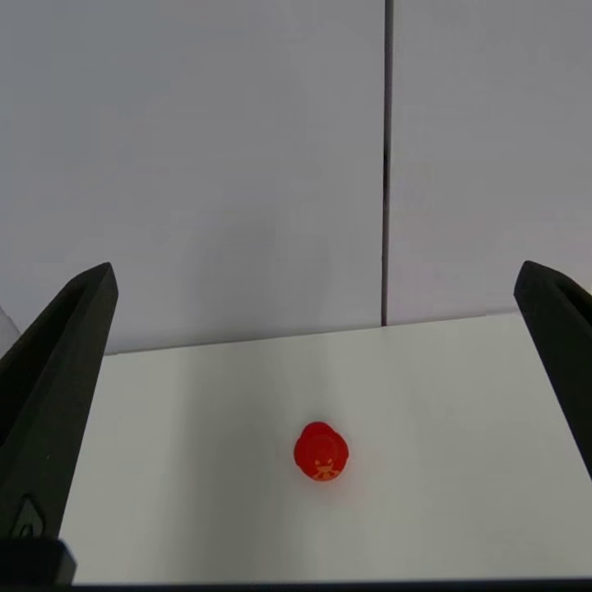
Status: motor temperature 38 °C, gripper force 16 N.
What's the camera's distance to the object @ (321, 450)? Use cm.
around 44.2 cm

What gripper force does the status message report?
The reported gripper force is 16 N.

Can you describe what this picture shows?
A small, shiny red object with a yellowish marking sits on a white surface in front of pale panels, with dark gripper fingers at the left and right edges.

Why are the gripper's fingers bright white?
They aren't white; they're black.

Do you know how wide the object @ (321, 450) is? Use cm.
around 4.7 cm

